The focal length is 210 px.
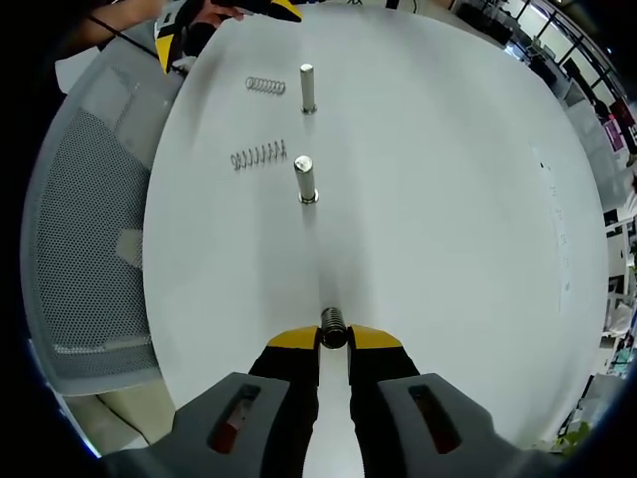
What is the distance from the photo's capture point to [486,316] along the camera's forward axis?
0.527ft

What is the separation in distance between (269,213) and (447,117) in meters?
0.238

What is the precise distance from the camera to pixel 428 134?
19.4 cm

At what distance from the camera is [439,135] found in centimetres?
19.5

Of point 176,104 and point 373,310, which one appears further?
point 176,104

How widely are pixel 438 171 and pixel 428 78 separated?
0.556ft

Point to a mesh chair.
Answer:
(91, 229)

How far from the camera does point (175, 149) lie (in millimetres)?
183

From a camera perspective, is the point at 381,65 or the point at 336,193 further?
the point at 381,65

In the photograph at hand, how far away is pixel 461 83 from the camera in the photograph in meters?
0.221

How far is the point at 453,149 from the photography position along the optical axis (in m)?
0.192

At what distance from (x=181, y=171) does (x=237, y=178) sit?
0.073 meters

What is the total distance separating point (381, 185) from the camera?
0.180 m

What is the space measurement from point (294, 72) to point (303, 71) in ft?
0.322

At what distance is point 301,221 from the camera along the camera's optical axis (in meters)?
0.172

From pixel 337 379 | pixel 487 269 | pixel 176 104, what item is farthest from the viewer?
pixel 176 104

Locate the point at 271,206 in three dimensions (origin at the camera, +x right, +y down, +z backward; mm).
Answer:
(-48, -25, -174)

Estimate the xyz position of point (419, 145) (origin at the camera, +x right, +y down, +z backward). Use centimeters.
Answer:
(9.5, -9.3, -19.0)
